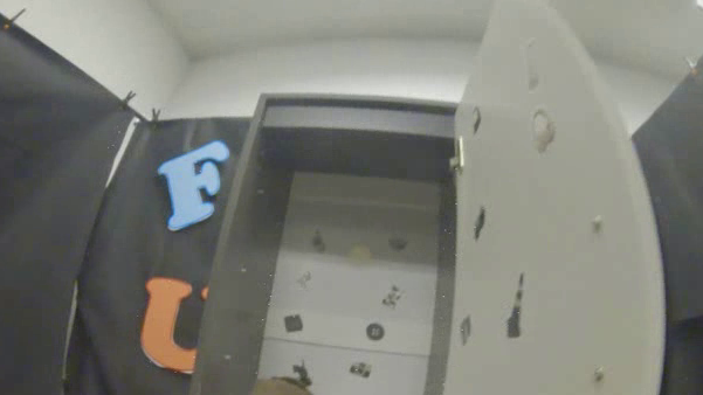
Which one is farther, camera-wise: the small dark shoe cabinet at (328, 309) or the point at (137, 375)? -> point at (137, 375)
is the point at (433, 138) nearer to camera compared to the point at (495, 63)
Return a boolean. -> false
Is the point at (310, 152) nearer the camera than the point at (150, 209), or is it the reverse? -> point at (310, 152)
